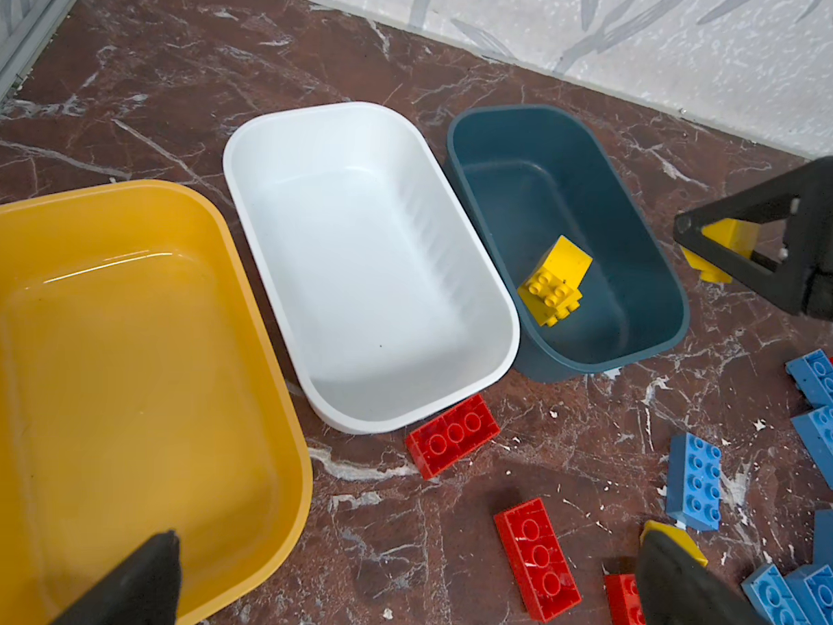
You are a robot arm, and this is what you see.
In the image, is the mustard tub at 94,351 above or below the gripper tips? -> Above
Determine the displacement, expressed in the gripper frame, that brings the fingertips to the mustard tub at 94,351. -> Left 0.208m, then down 0.082m, then forward 0.204m
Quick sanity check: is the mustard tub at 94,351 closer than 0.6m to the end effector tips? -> Yes
